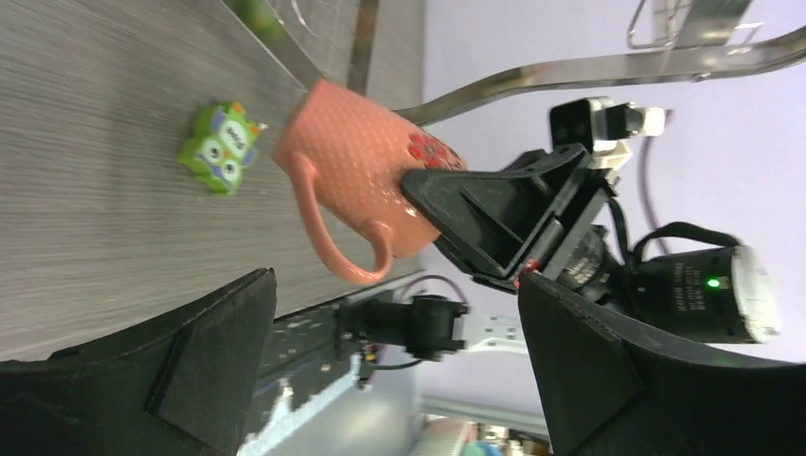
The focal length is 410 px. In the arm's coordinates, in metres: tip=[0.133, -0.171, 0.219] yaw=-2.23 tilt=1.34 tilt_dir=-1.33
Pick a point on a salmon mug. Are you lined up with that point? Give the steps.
Salmon mug: pixel (351, 146)
Going straight down, the gripper lands at: (34, 261)
Gap right in the image ≈ 0.060 m
Gap up in the image ≈ 0.063 m
Image right, in the arm's axes = (cos(yaw), sin(yaw)) = (cos(-2.23), sin(-2.23)) = (-0.612, -0.790)
Image up, in the arm's axes = (-sin(yaw), cos(yaw)) = (0.790, -0.612)
Move = gap right × image right + gap up × image up = 0.060 × (-0.612, -0.790) + 0.063 × (0.790, -0.612) = (0.013, -0.086) m
Target = tip + move = (0.133, -0.171) + (0.013, -0.086) = (0.146, -0.257) m
Length of the move = √(0.013² + (-0.086)²) = 0.087 m
Lined up (within 0.02 m)? 0.087 ≥ 0.02, so no
